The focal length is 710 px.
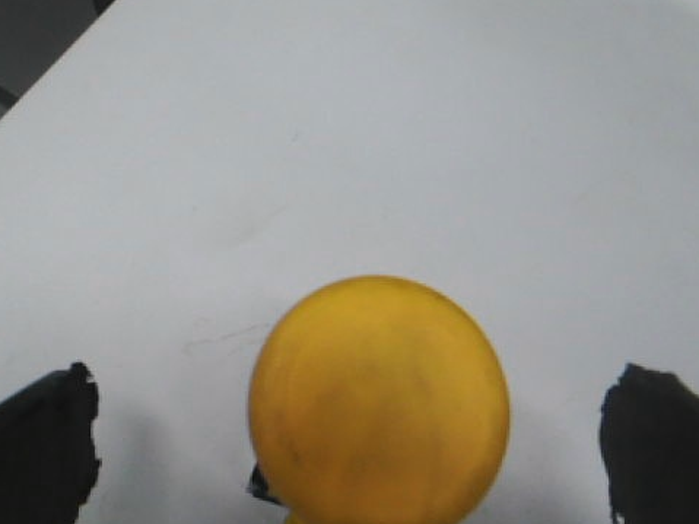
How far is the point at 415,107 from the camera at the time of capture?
20.5 cm

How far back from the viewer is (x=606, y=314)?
192 millimetres

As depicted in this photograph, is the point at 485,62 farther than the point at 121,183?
Yes

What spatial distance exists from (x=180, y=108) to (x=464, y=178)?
0.080 metres

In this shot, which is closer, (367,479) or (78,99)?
(367,479)

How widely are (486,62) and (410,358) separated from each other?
0.442 feet

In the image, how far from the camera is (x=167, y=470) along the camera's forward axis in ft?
0.544

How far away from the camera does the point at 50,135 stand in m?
0.187

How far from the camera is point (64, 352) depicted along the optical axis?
0.171m

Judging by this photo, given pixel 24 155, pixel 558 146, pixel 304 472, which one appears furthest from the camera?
pixel 558 146

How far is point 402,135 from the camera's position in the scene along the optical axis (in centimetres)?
20.1

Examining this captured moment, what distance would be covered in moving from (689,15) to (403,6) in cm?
9.4

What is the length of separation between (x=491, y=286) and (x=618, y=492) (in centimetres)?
9.3

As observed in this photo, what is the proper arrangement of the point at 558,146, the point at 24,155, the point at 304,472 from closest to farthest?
the point at 304,472, the point at 24,155, the point at 558,146

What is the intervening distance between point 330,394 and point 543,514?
0.319 ft

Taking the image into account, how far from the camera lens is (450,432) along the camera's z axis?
102 mm

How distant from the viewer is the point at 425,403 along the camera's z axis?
4.05 inches

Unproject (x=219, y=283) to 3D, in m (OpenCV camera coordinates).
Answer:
(-0.033, 0.006, 0.181)

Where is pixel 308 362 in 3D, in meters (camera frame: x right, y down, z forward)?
(-0.006, 0.014, 0.103)

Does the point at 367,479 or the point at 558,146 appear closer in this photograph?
the point at 367,479

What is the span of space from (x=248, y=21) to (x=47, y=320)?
10.0cm

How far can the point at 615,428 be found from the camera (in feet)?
0.339

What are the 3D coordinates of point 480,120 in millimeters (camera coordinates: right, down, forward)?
(38, -41, 206)
